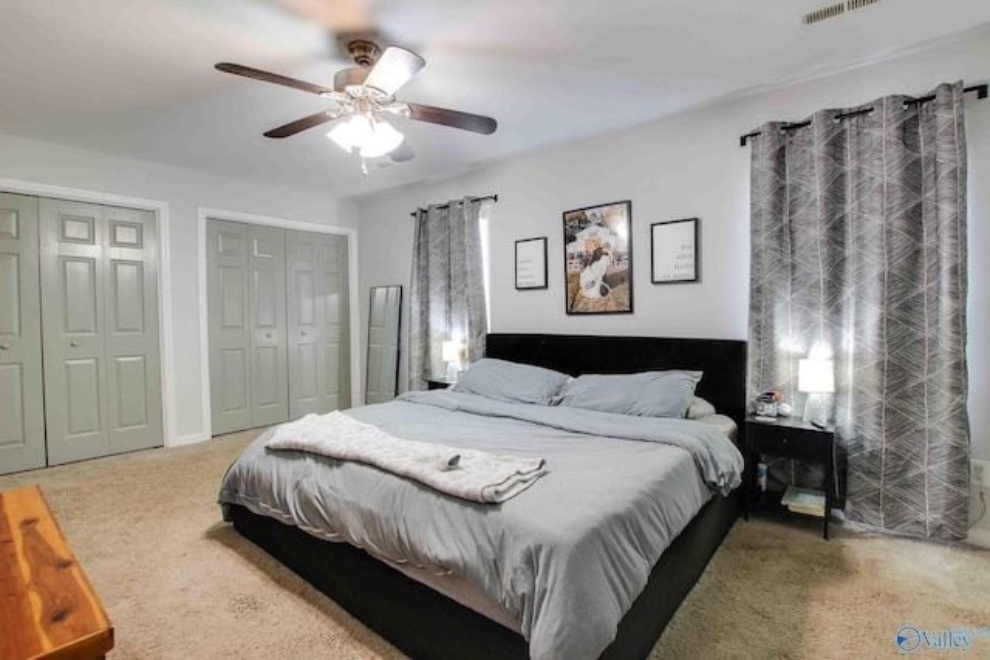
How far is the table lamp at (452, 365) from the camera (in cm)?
411.3
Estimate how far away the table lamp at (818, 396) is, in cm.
249.0
